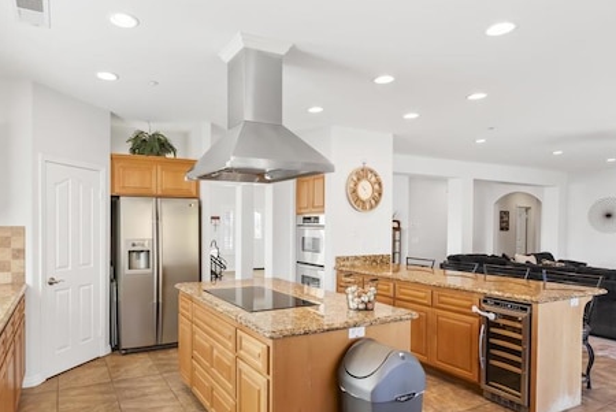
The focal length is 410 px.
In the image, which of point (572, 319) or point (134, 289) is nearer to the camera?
point (572, 319)

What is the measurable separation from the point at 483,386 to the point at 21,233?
4085mm

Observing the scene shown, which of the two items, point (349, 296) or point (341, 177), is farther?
point (341, 177)

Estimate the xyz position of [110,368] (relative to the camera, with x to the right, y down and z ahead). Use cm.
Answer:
(-192, 158, 367)

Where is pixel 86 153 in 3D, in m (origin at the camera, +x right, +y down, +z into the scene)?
(-2.23, -0.52, 3.91)

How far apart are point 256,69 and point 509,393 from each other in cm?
303

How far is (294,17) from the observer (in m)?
2.48

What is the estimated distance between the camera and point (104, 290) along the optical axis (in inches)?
159

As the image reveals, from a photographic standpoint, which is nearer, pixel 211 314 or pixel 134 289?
pixel 211 314

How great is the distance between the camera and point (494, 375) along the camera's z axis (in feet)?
11.0

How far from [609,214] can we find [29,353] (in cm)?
1095

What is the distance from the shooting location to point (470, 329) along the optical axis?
3.55 m

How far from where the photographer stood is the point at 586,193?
32.9 ft

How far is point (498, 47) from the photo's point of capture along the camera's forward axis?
3.03 meters

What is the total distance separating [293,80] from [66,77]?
6.22 ft

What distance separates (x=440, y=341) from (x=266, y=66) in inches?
110

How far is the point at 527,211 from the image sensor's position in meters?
11.7

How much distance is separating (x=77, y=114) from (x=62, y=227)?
3.70ft

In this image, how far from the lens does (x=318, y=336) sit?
6.93 ft

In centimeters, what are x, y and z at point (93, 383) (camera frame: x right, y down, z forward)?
(-189, 157, 330)

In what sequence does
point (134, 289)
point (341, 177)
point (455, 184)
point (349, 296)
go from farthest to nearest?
point (455, 184), point (341, 177), point (134, 289), point (349, 296)

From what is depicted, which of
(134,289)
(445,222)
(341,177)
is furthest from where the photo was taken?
(445,222)

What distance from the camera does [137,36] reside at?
2.62m
